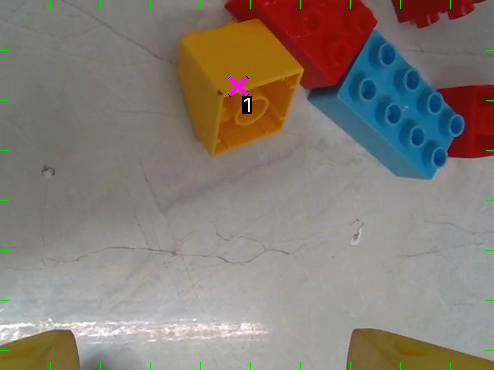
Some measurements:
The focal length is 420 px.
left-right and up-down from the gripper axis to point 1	right by 0.9 centimetres and up by 4.6 centimetres
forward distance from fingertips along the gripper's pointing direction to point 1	6.2 centimetres
